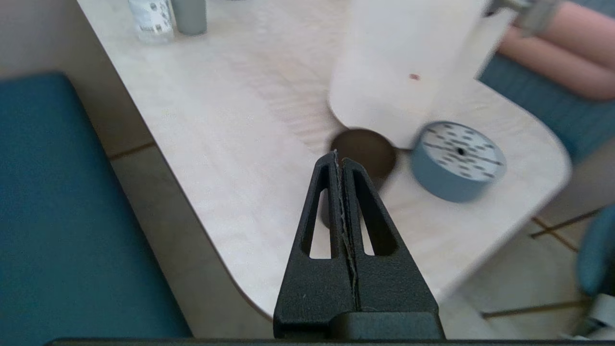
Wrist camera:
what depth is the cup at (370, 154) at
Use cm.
35.5
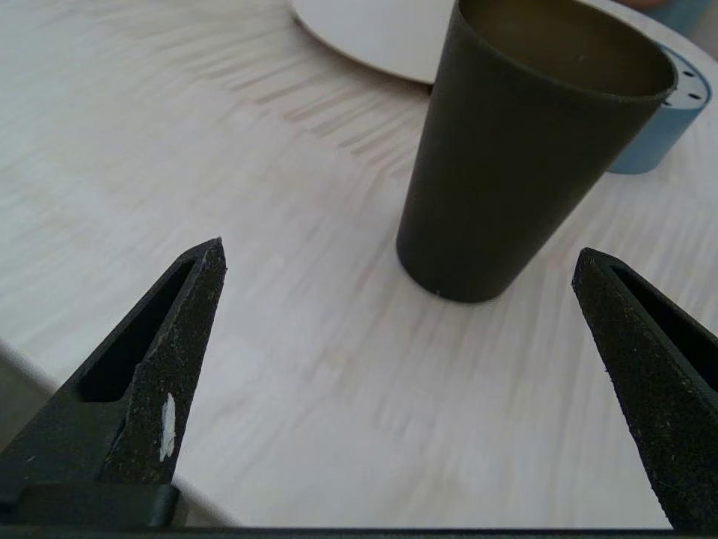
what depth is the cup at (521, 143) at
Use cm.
17.5
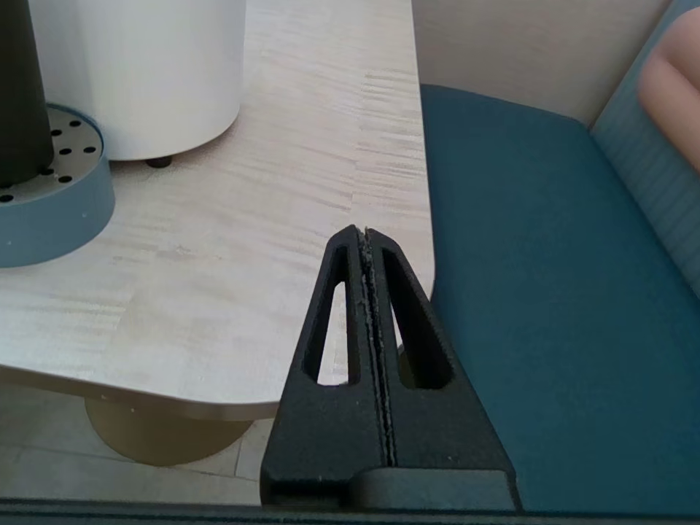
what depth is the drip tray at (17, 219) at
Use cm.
26.3
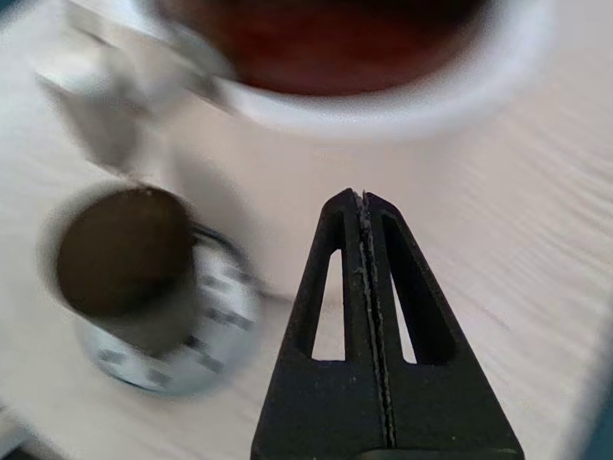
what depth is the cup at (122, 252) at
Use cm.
25.3
